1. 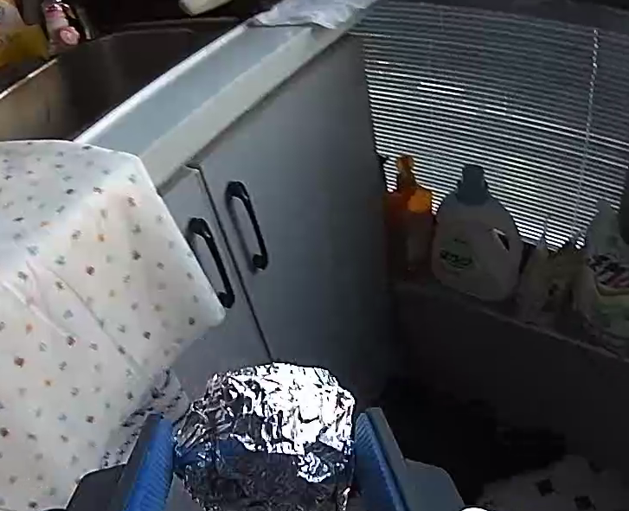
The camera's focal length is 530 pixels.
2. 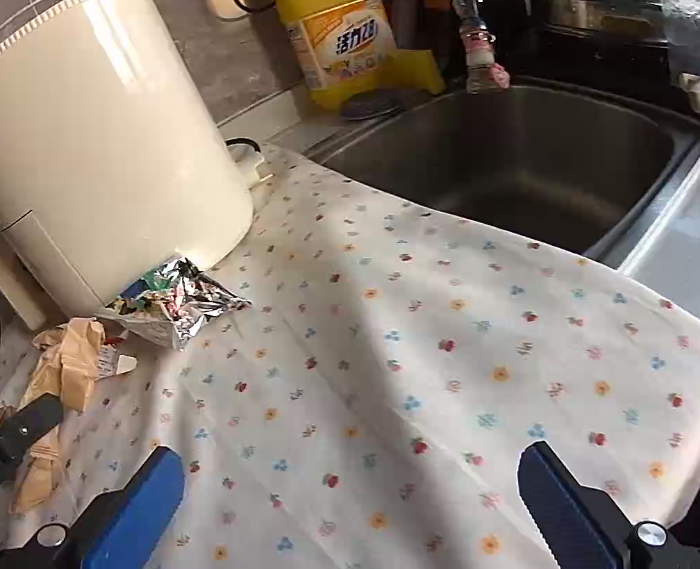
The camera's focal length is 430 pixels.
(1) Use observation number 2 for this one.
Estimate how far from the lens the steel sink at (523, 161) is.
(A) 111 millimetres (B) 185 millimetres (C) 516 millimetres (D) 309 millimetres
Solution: (C) 516 millimetres
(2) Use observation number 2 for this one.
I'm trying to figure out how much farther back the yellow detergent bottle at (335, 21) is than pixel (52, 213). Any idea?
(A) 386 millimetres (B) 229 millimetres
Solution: (B) 229 millimetres
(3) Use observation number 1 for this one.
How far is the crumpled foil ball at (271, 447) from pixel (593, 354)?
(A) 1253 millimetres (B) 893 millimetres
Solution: (B) 893 millimetres
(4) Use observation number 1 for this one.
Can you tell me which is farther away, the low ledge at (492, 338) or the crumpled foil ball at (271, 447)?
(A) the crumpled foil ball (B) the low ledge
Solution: (B) the low ledge
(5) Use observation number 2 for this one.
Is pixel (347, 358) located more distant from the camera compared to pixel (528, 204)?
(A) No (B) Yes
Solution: (A) No
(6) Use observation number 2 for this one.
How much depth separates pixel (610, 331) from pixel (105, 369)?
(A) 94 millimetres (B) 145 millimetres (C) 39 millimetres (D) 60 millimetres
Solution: (A) 94 millimetres
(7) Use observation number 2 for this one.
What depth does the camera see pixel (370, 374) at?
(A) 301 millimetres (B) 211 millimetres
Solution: (B) 211 millimetres
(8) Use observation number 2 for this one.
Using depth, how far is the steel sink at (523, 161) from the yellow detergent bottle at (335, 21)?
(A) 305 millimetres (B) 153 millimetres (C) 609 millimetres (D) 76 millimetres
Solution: (A) 305 millimetres
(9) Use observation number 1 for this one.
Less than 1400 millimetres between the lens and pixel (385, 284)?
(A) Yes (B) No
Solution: (A) Yes
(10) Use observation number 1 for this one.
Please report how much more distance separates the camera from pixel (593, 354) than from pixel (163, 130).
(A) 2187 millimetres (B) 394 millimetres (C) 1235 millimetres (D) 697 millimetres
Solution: (B) 394 millimetres
